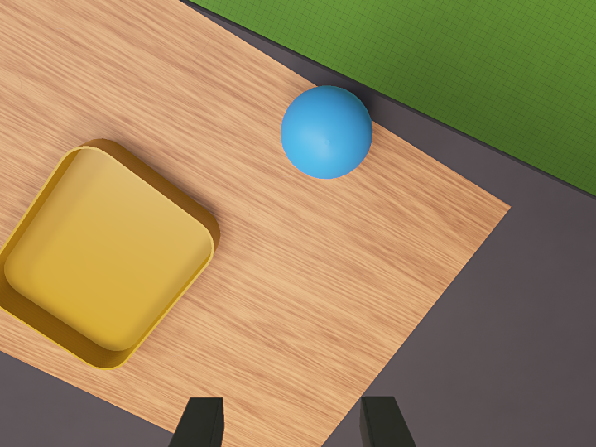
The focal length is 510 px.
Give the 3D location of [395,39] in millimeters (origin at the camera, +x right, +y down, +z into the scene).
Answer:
(242, -458, 1273)

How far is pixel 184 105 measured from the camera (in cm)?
43.3

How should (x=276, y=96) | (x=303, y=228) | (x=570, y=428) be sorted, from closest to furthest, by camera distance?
(x=276, y=96) → (x=303, y=228) → (x=570, y=428)

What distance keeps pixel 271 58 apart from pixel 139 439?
1.402ft

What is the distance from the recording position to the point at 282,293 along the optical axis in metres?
0.492

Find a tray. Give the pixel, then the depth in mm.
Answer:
(103, 254), 481 mm

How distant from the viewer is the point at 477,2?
1.237 m

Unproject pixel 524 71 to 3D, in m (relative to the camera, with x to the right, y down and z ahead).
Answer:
(0.570, -0.383, 1.289)

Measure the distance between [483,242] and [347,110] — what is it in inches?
7.62

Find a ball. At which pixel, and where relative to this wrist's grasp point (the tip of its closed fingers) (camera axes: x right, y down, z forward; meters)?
(326,132), offset (0.022, -0.112, 0.239)

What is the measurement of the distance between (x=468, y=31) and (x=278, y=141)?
1013 millimetres

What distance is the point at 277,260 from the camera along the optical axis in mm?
480

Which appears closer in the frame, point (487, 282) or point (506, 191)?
point (506, 191)

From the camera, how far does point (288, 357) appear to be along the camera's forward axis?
0.517 m

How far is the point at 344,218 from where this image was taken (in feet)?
1.520

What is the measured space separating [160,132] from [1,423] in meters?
0.381

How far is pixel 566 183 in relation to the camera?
448mm

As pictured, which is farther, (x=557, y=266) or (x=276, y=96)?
(x=557, y=266)

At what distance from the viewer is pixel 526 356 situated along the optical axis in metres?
0.508
